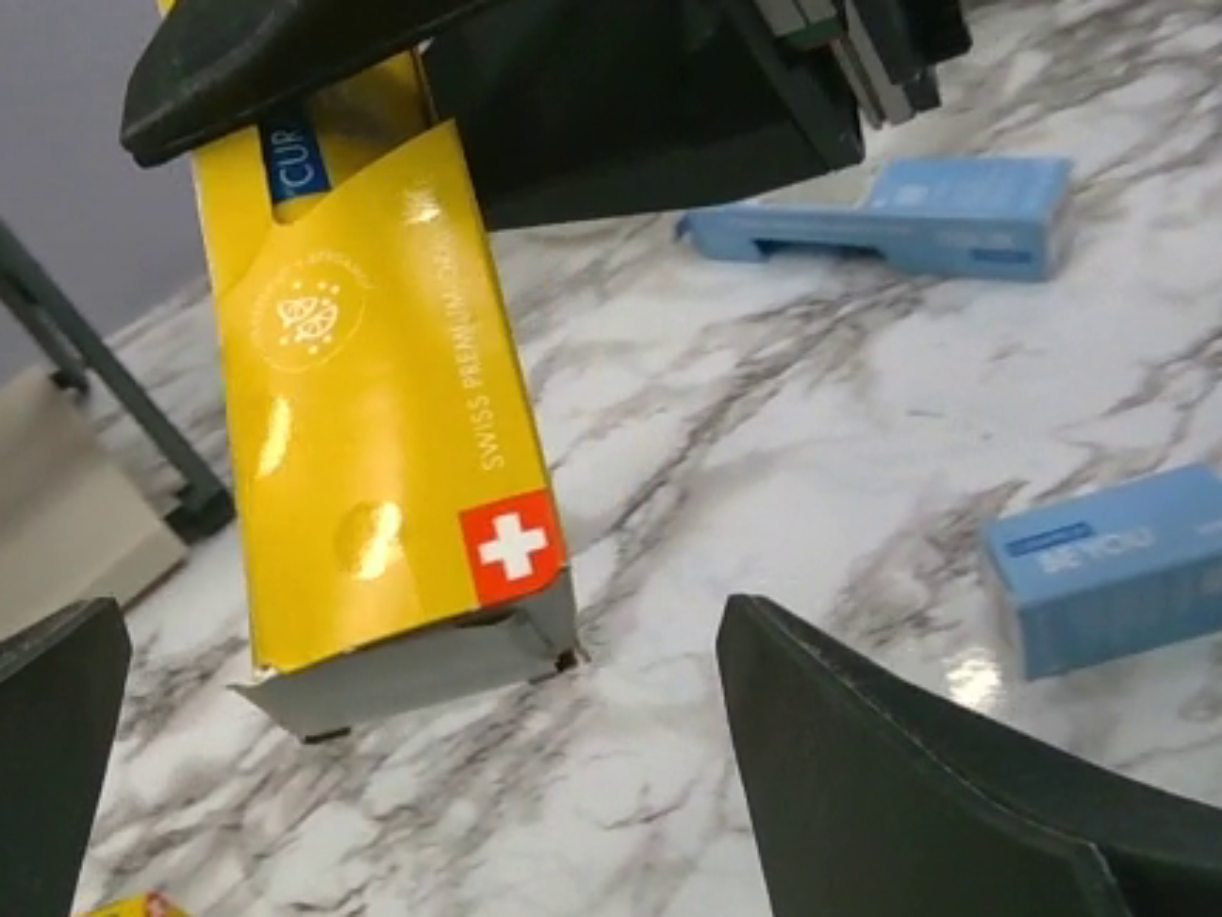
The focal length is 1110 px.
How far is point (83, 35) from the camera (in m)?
0.677
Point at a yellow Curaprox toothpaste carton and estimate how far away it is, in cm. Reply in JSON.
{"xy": [405, 553], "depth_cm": 11.5}
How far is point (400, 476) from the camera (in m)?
0.118
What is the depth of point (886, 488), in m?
0.399
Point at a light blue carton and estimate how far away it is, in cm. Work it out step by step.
Location: (1172, 556)
Edge pixels: (1160, 473), (1203, 635)
Apparent span = sqrt((1203 - 1160)^2 + (635 - 473)^2) = 168 px
Physical span ≈ 4.8 cm
Depth = focal length * physical span / apparent span = 1110 * 4.8 / 168 = 31.7 cm
